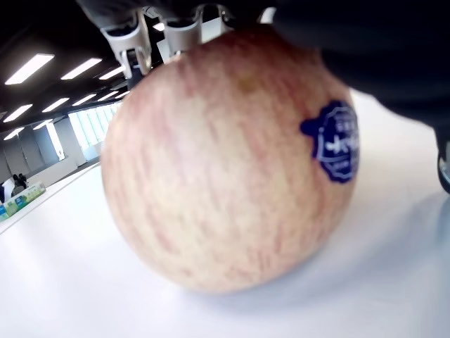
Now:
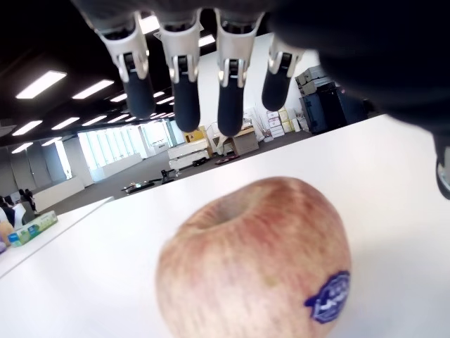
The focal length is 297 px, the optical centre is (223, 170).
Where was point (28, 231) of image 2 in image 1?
[15, 202]
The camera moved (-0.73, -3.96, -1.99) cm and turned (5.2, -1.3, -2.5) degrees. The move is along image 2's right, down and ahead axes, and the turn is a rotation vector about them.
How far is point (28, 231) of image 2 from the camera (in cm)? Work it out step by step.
Match in image 1: (15, 202)
Lens distortion: too large to triangulate
Estimated depth ≈ 52.4 cm
